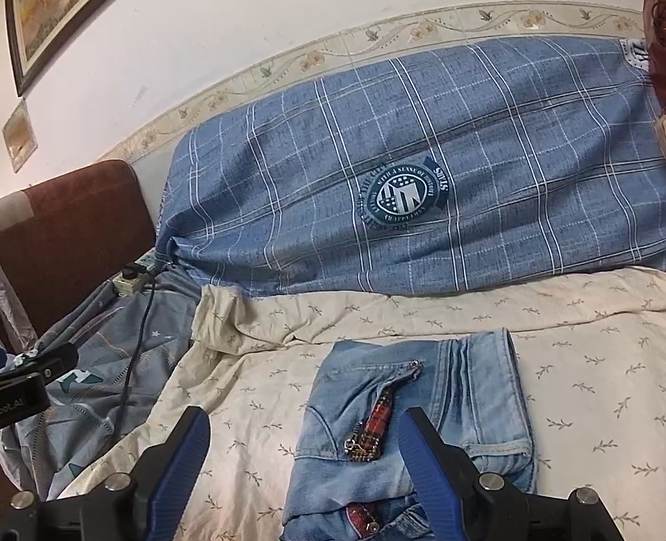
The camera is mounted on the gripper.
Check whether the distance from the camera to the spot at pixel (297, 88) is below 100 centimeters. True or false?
true

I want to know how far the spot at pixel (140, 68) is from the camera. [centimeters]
roughly 91.1 centimeters

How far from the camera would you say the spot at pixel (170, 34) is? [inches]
roughly 33.3 inches

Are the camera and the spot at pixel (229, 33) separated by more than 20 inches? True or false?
true

